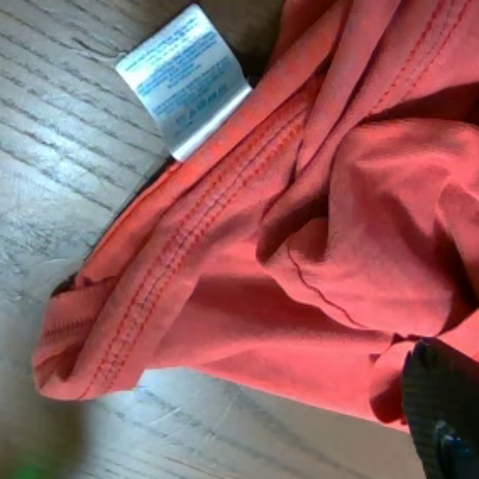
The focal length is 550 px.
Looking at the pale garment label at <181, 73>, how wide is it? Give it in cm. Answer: That'd be about 3.1 cm.
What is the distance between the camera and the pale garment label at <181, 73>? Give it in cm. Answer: About 17.2 cm from the camera.
